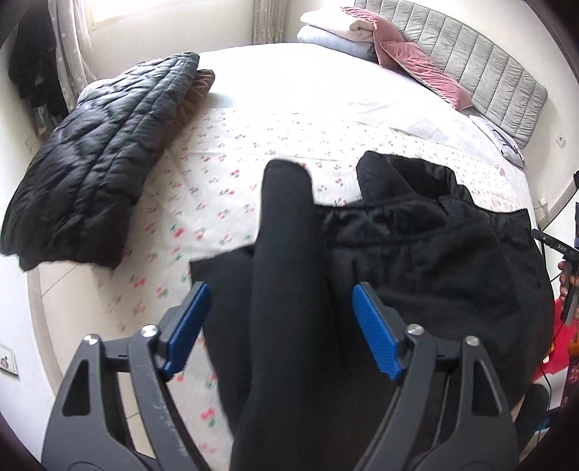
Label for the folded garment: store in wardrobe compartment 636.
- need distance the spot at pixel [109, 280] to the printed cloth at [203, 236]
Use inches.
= 5.2
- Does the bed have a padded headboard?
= Yes, the bed has a grey padded headboard.
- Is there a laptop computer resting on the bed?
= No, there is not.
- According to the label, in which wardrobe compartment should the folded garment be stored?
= Compartment 636.
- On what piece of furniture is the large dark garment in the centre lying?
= On the bed.
